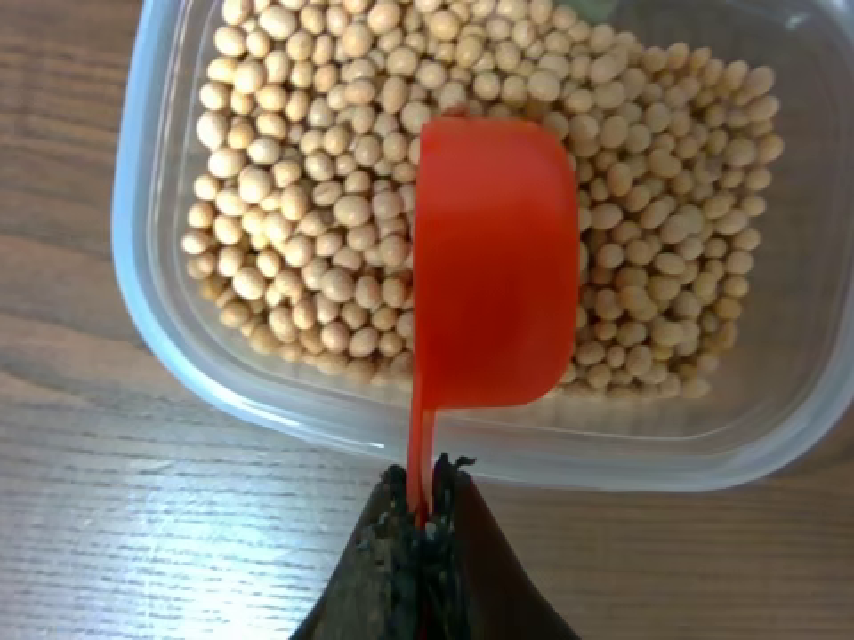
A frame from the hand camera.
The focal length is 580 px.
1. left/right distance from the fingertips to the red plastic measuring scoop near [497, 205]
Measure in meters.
Right: 0.016 metres
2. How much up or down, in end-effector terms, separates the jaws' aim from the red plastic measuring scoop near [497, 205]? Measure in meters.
Up: 0.047 metres
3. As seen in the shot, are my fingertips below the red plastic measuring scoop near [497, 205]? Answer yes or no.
Yes
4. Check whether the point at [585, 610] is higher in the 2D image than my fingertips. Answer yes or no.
No
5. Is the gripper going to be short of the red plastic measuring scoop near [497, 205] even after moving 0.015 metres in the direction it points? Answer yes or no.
Yes
